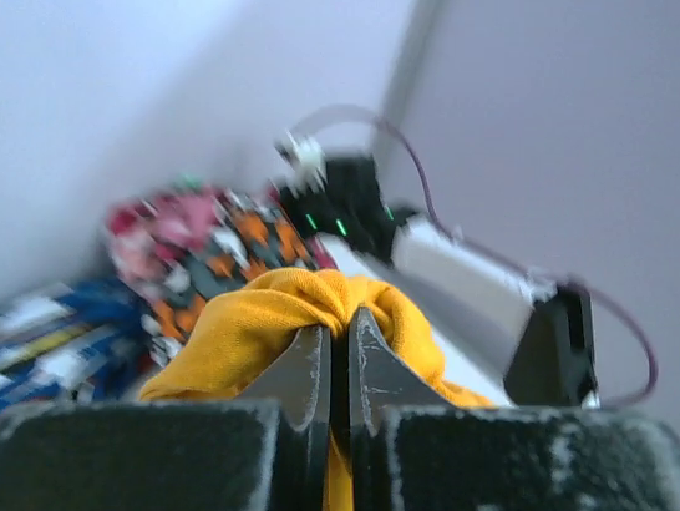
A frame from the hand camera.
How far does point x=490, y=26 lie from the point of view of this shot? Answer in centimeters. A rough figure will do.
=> About 80 centimeters.
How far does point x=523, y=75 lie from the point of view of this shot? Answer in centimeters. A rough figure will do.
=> Looks like 78 centimeters.
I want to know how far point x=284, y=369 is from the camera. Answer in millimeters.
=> I'd estimate 95 millimeters.
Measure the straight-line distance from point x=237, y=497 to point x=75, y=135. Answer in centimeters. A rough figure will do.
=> That's roughly 68 centimeters.
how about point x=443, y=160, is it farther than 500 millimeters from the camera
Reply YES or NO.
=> YES
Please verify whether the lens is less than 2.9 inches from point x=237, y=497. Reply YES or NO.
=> YES
